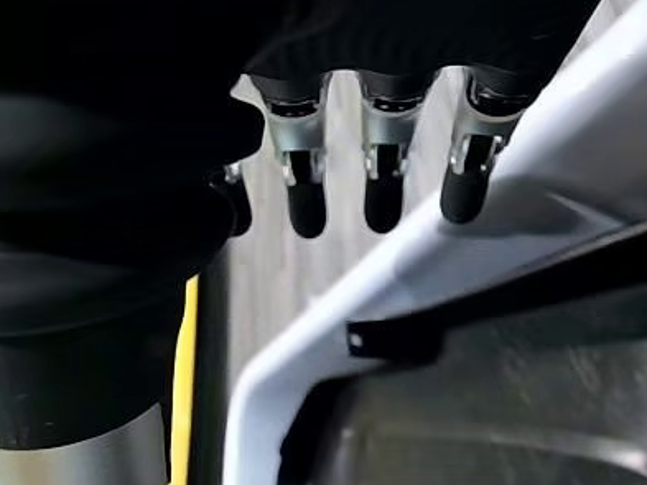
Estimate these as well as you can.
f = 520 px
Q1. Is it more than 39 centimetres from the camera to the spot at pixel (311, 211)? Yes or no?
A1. No.

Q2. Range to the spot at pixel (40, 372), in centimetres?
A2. The spot at pixel (40, 372) has a depth from the camera of 6.3 centimetres.

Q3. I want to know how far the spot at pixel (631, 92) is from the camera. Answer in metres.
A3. The spot at pixel (631, 92) appears at a camera distance of 0.157 metres.

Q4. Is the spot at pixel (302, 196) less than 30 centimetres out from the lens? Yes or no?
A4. Yes.

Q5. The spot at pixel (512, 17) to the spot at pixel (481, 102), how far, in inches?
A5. The segment joining the spot at pixel (512, 17) and the spot at pixel (481, 102) has a length of 1.7 inches.

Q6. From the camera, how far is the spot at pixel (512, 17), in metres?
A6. The spot at pixel (512, 17) is at a depth of 0.080 metres.

